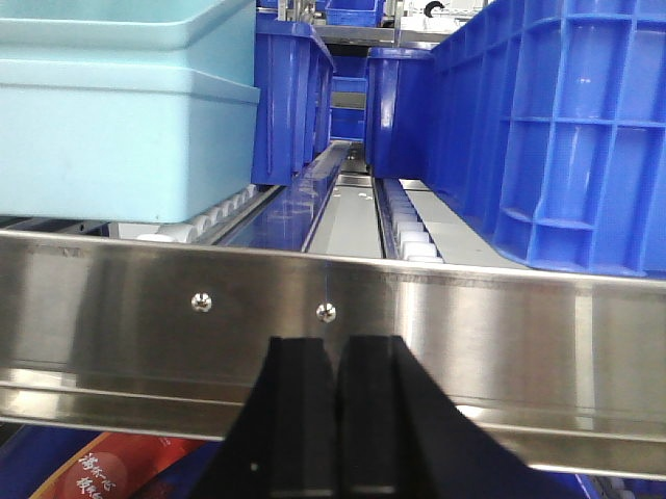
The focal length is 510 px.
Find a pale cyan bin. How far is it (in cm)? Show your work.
Position in the image: (130, 142)
Endpoints: (122, 220), (130, 65)
Apparent size = sqrt((130 - 122)^2 + (220 - 65)^2) = 155 px
Real size ≈ 10.2 cm
Distance from the camera = focal length * real size / apparent size = 510 * 10.2 / 155 = 33.6 cm
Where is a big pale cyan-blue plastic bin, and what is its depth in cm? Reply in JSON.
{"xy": [548, 151], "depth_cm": 27.6}
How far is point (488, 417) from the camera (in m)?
0.241
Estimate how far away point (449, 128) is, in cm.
54.3
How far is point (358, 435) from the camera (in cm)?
8.1
